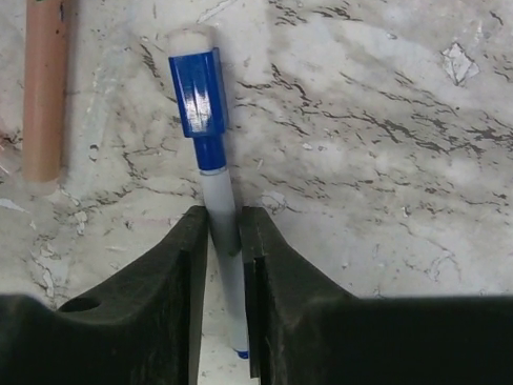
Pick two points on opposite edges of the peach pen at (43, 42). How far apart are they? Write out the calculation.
Real span ~ 1.1 cm
Edge pixels: (25, 42), (67, 43)
Apparent span = sqrt((67 - 25)**2 + (43 - 42)**2) = 42 px
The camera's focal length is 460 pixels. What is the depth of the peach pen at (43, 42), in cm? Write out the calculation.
Distance from the camera = focal length * real span / apparent span = 460 * 1.1 / 42 = 12.0 cm
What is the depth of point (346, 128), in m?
0.14
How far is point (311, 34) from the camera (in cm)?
13.1
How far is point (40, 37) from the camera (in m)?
0.13
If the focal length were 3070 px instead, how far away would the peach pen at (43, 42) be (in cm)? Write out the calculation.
Distance from the camera = focal length * real span / apparent span = 3070 * 1.1 / 42 = 80.4 cm
